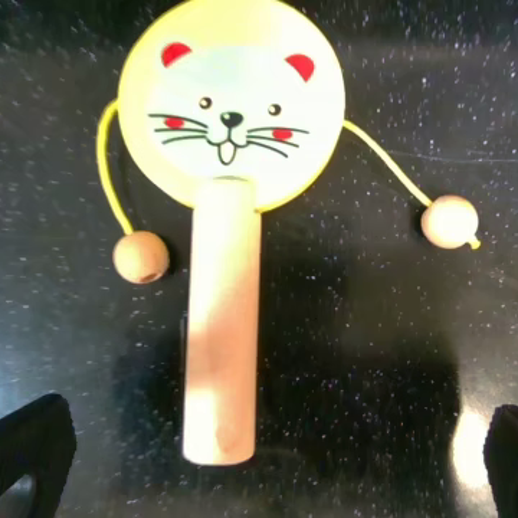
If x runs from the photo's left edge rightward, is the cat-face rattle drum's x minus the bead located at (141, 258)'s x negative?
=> no
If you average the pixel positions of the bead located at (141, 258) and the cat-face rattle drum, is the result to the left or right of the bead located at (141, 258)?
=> right
